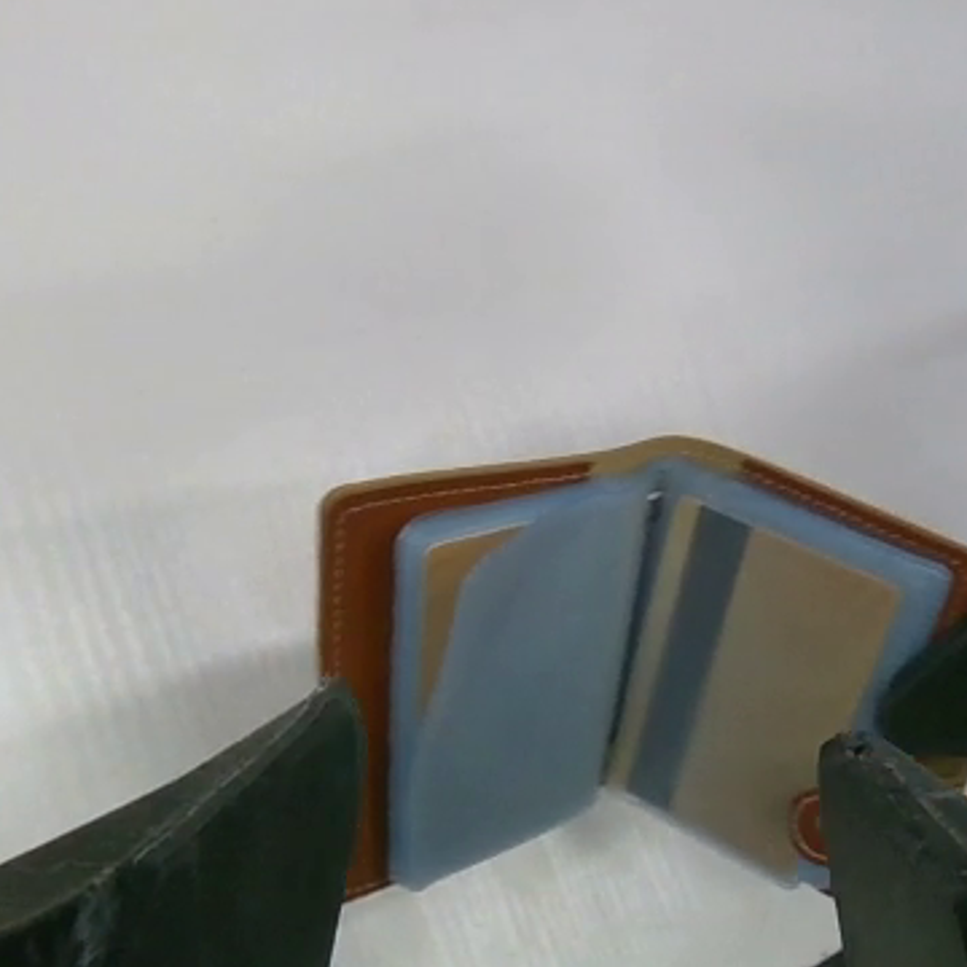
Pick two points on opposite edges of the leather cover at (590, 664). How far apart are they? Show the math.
Physical size ~ 11.9 cm
Opposite edges: (323, 672), (906, 656)
Size in the image = sqrt((906 - 323)**2 + (672 - 656)**2) = 583 px
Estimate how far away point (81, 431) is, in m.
0.267
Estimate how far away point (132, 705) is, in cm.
26.3
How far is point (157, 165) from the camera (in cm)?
28.6
